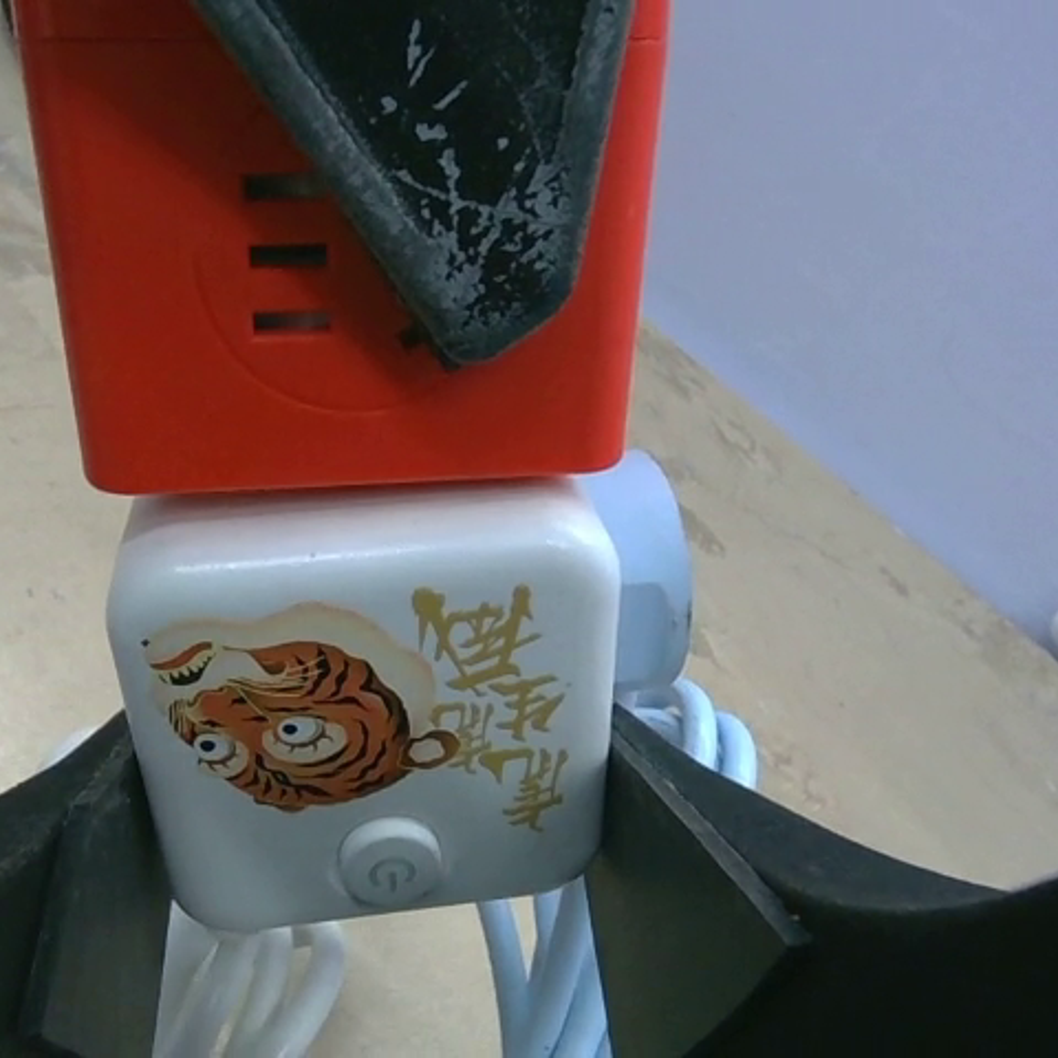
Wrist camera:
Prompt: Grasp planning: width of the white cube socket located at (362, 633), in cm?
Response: 5.1

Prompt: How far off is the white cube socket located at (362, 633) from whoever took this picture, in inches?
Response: 3.8

